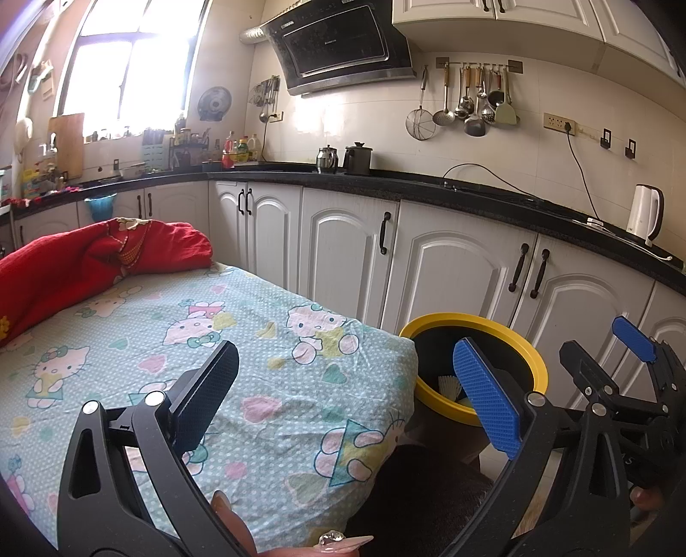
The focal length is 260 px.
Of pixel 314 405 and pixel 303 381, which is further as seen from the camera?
pixel 303 381

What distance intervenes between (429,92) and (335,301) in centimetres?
107.8

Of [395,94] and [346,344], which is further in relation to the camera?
[395,94]

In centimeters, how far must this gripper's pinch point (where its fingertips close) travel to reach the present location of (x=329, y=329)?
20.8

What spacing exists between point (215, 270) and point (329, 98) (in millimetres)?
1407

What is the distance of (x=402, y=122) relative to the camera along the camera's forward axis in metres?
1.150

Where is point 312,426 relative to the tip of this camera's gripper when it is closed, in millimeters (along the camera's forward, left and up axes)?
(63, 25, -95)

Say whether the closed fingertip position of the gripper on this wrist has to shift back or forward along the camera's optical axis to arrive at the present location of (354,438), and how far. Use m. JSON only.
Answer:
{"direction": "forward", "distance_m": 0.056}

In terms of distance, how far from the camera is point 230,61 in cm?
154.0

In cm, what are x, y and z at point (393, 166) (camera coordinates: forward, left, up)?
(125.7, -26.1, 54.6)

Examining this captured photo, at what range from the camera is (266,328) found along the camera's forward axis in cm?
32.4

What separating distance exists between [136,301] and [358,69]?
143.4cm

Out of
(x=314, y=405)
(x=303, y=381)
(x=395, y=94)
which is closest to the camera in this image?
(x=314, y=405)

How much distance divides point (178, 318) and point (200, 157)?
1.833 metres

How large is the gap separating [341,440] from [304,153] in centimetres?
170.2

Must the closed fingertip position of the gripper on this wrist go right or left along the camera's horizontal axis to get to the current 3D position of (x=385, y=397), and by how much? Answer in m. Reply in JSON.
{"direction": "right", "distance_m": 0.042}

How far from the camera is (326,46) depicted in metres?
1.063

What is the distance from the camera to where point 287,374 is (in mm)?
254

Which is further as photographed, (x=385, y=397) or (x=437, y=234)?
(x=437, y=234)

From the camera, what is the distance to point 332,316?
357mm

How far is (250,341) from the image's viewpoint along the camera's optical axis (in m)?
0.294

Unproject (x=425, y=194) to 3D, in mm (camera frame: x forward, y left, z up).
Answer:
(646, -217, 205)

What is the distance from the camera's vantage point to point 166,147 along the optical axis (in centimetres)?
145.3

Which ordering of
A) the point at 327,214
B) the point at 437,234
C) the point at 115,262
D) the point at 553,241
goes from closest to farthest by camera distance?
the point at 115,262 < the point at 553,241 < the point at 437,234 < the point at 327,214

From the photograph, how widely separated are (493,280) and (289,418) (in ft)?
1.961

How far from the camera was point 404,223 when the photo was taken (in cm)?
72.1

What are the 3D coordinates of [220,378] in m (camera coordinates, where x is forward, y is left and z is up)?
(0.087, 0.046, -0.040)
